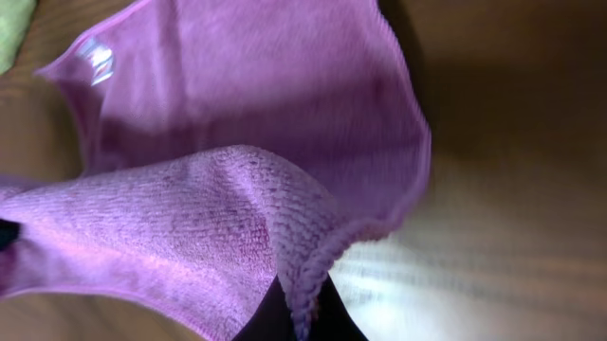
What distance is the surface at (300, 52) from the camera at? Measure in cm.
approx. 17.2 cm

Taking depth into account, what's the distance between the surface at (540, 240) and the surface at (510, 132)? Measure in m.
approx. 0.046 m

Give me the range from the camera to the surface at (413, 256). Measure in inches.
approx. 5.9 in

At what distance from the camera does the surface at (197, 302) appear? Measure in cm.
approx. 18.6 cm

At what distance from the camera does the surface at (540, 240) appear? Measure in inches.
approx. 5.0 in

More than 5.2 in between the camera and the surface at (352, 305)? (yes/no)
yes

